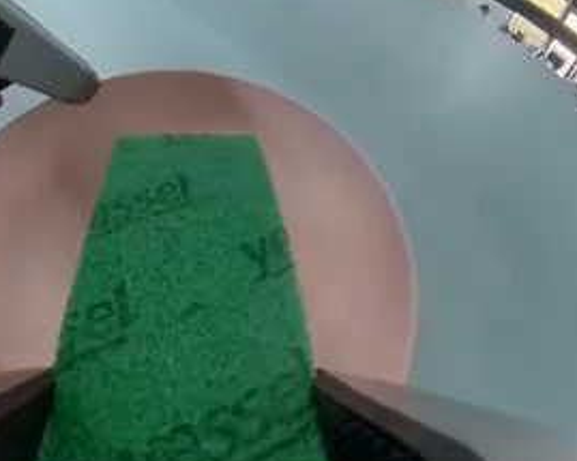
Please tell me the depth of the scrubber near [185, 326] as seen from the camera. Report lengths in millimeters.
98
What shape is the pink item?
Round
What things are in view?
Green sponge, pink round dish, gripper parts, pale blue-grey surface
Does the camera see pixel [442, 88] from a shorter distance than pixel [164, 271]? True or false?
False.
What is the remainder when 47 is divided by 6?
The remainder is 5, since 6 times 7 is 42.
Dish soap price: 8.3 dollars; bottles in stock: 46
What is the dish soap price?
8.3 dollars
Distance of pixel [333, 187] from camera < 400 mm? True or false?
True.
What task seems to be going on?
A gripper seems to be holding a green scrubbing sponge over a pink dish, perhaps to wipe it.
